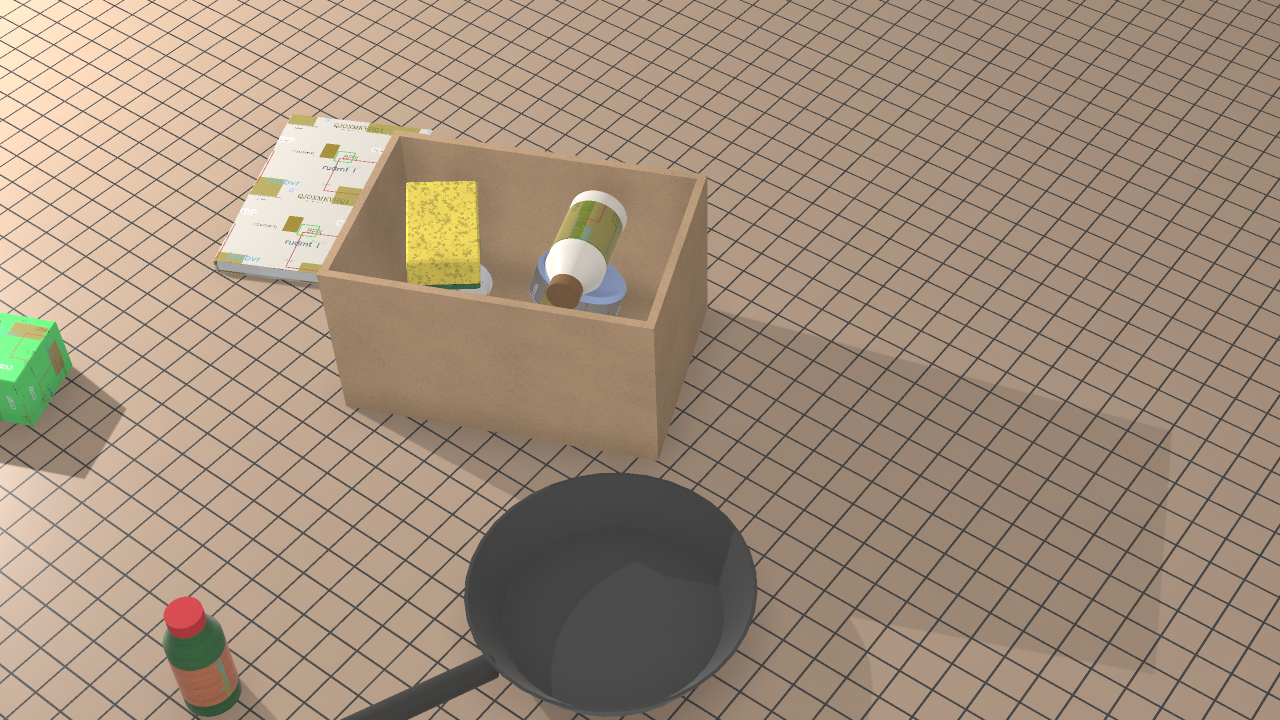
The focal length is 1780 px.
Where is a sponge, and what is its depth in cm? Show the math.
Location: (443, 234)
Endpoints: (406, 235), (478, 235)
Size in pixels = 478 - 406 = 72 px
Real size ≈ 6.4 cm
Distance from the camera = focal length * real size / size in pixels = 1780 * 6.4 / 72 = 158.2 cm
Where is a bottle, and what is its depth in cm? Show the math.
Location: (200, 658)
Endpoints: (171, 666), (227, 645)
Size in pixels = sqrt((227 - 171)^2 + (666 - 645)^2) = 60 px
Real size ≈ 4.5 cm
Distance from the camera = focal length * real size / size in pixels = 1780 * 4.5 / 60 = 133.5 cm
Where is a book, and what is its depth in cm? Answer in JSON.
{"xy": [303, 197], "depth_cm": 184.5}
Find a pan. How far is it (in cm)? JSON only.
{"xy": [599, 599], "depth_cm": 150.0}
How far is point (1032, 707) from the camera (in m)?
1.42
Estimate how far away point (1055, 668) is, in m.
1.44
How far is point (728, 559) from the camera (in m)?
1.50
